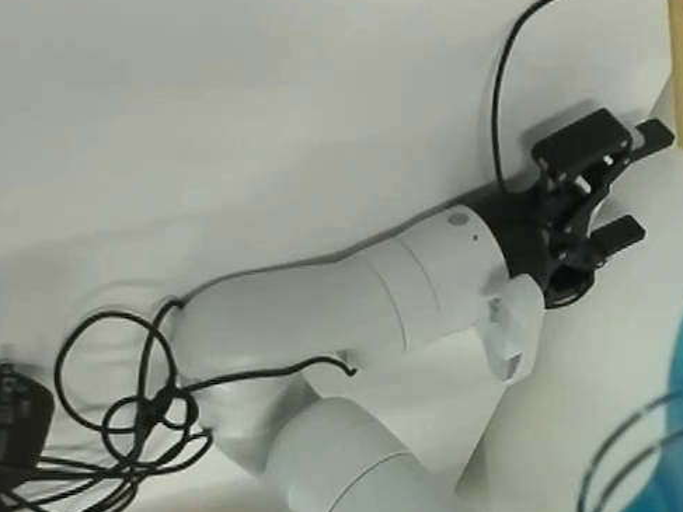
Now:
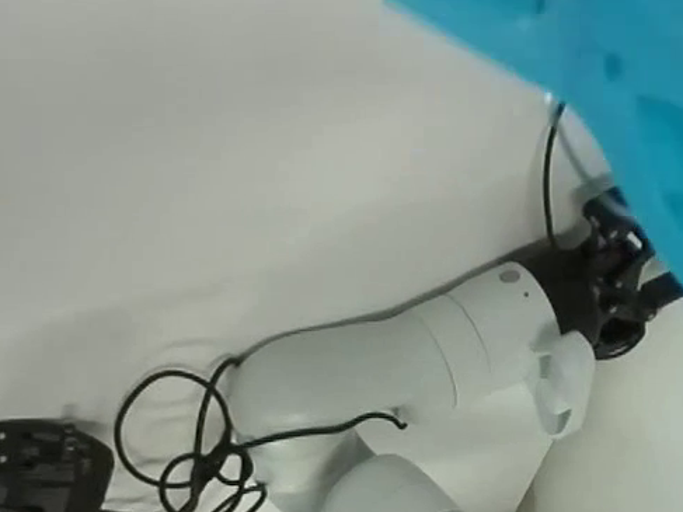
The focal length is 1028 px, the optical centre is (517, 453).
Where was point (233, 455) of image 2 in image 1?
[178, 399]
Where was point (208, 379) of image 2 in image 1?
[151, 321]
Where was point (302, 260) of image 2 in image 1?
[246, 198]
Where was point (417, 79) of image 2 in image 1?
[362, 10]
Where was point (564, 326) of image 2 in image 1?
[514, 270]
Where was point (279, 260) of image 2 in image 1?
[223, 197]
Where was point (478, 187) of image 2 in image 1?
[426, 127]
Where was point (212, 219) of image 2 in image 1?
[152, 152]
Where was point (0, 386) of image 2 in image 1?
out of view
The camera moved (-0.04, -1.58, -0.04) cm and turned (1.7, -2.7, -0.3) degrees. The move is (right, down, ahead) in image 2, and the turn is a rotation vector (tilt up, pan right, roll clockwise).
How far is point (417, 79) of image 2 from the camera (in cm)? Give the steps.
Match in image 1: (362, 10)
Lens distortion: small
Without the rotation = (362, 10) rotated by (-1.7, 2.7, 0.3) degrees = (415, 48)
Disparity in y = 48 − 79 = -31 px
Pixels from centre = 48 − 453 = -405 px
Depth = (focal length × move down − pixels from centre × move ahead) / disparity = (1028 × (-1.58) − (-405) × (-0.04)) / (-31) = (-1624.24 − 16.2) / (-31) = -1640.44 / (-31) = 52.9 cm
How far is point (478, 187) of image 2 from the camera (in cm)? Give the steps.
Match in image 1: (426, 127)
Lens distortion: small
Without the rotation = (426, 127) rotated by (-1.7, 2.7, 0.3) degrees = (477, 161)
Disparity in y = 161 − 187 = -26 px
Pixels from centre = 161 − 453 = -292 px
Depth = (focal length × move down − pixels from centre × move ahead) / disparity = (1028 × (-1.58) − (-292) × (-0.04)) / (-26) = (-1624.24 − 11.68) / (-26) = -1635.92 / (-26) = 62.9 cm
